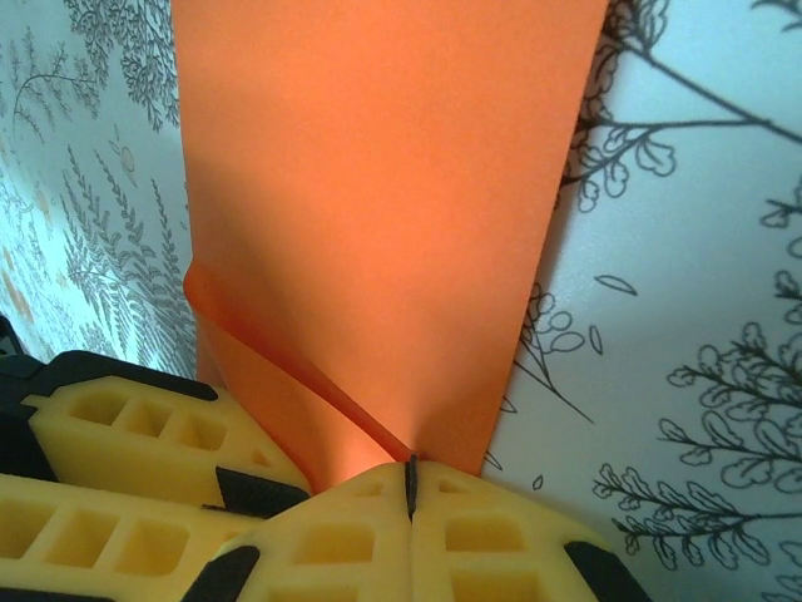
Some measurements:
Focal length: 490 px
What's the sideways correction so the jaws line up with the orange sheet at (377, 143), in cm?
left by 0.5 cm
What advance is still needed to bring the fingertips level with the orange sheet at (377, 143), in cm?
0.9 cm
To point my fingers straight at the orange sheet at (377, 143), up or down in my image?
up
